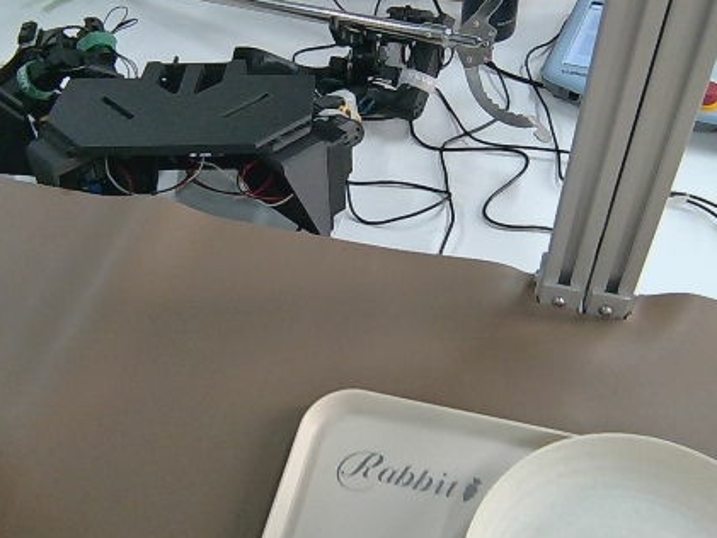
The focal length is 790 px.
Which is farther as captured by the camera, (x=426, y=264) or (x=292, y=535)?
(x=426, y=264)

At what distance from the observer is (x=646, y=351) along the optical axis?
552 millimetres

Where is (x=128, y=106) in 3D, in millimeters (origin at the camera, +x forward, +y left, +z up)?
(718, 213, 151)

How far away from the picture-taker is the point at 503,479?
46.2 cm

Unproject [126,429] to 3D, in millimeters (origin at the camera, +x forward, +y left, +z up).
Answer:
(522, 153, -106)

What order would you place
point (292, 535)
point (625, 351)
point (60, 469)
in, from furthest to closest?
point (625, 351) > point (60, 469) > point (292, 535)

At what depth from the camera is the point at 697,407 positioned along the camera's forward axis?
522 millimetres

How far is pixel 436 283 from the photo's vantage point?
1.961ft

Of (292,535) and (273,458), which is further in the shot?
(273,458)

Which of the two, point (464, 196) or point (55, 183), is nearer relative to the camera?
point (55, 183)

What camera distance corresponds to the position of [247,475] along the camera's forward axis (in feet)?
1.638

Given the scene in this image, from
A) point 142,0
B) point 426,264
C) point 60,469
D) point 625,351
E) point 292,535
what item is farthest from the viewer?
point 142,0

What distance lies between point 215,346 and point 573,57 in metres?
0.588

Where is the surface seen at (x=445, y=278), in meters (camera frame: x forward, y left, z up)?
(0.601, -0.066, -0.007)

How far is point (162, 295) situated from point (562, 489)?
1.032 feet

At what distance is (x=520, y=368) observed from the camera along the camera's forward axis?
545 mm

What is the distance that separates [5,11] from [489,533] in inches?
39.31

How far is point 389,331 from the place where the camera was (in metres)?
0.570

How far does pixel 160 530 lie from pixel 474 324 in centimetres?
25.1

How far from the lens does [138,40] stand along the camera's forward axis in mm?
1026

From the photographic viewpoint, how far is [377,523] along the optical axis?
18.71 inches

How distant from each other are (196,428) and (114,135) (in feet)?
0.976

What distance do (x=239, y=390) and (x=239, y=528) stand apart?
96 millimetres
